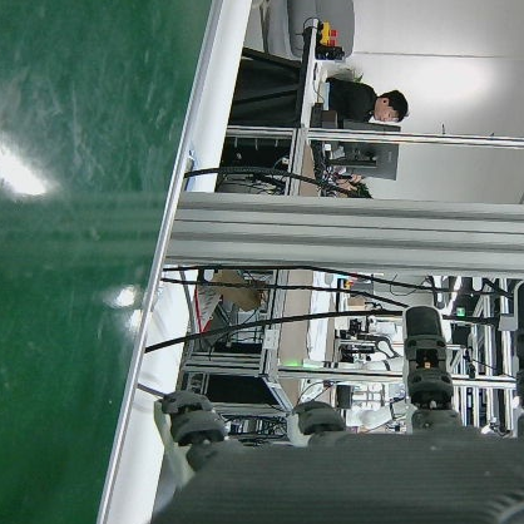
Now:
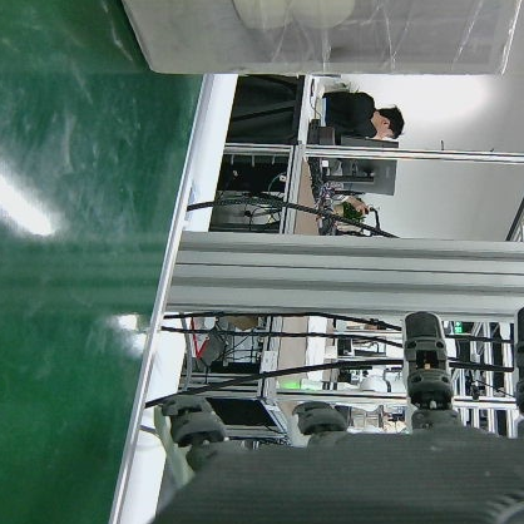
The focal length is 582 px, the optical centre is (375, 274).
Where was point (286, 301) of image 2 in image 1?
[287, 255]
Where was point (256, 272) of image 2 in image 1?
[255, 229]
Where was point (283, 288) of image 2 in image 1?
[280, 244]
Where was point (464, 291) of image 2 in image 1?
[446, 248]
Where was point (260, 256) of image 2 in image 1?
[258, 214]
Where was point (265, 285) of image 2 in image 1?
[263, 240]
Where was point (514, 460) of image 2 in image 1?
on the gripper
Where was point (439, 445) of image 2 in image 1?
on the gripper
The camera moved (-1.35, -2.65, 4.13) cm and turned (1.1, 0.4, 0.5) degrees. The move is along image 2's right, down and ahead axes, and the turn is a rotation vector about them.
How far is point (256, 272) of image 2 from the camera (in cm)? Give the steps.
Match in image 1: (255, 229)
Lens distortion: small
Corrected for the turn = (255, 229) rotated by (-1.1, -0.4, -0.5) degrees = (251, 241)
Disparity in y = 241 − 272 = -31 px
Pixels from centre = 241 − 274 = -33 px
Depth = (focal length × move down − pixels from centre × move ahead) / disparity = (582 × (-2.65) − (-33) × 4.13) / (-31) = (-1542.3 − (-136.29)) / (-31) = -1406.01 / (-31) = 45.4 cm
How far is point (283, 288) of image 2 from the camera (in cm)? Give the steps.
Match in image 1: (280, 244)
Lens distortion: small
Corrected for the turn = (280, 244) rotated by (-1.1, -0.4, -0.5) degrees = (276, 256)
Disparity in y = 256 − 288 = -32 px
Pixels from centre = 256 − 274 = -18 px
Depth = (focal length × move down − pixels from centre × move ahead) / disparity = (582 × (-2.65) − (-18) × 4.13) / (-32) = (-1542.3 − (-74.34)) / (-32) = -1467.96 / (-32) = 45.9 cm
